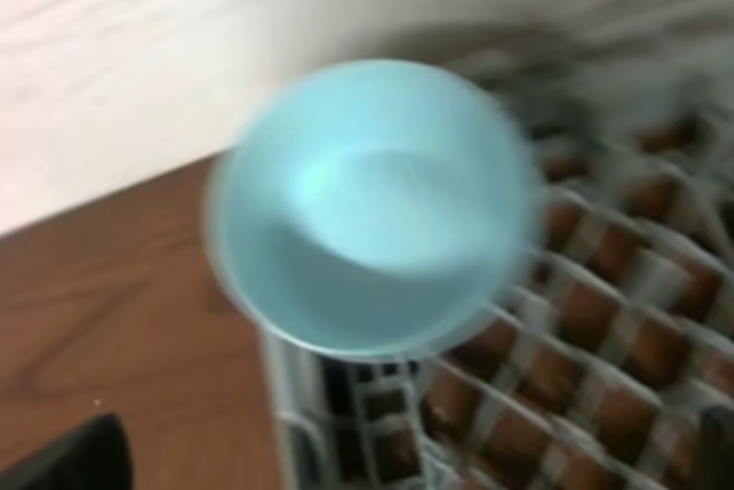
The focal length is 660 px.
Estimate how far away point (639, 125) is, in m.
0.359
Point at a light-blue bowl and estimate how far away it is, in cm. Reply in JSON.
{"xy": [372, 221], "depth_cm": 28.9}
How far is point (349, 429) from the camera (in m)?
0.325
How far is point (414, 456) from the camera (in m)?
0.332
